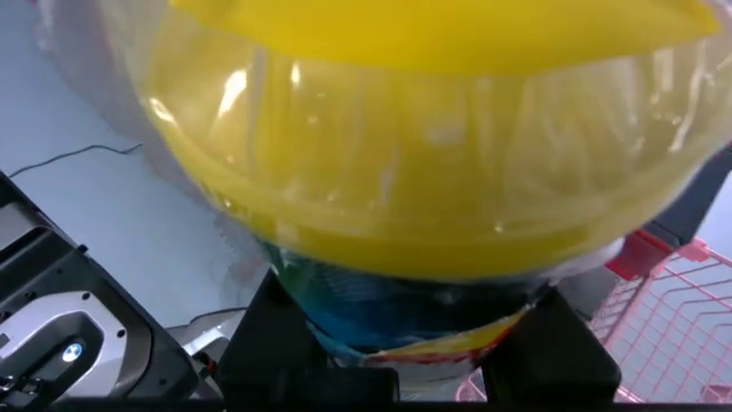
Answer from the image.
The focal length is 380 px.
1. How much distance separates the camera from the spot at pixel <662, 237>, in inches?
9.7 inches
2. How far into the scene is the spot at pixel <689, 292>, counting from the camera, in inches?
19.0 inches
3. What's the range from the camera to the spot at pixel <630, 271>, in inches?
10.6 inches
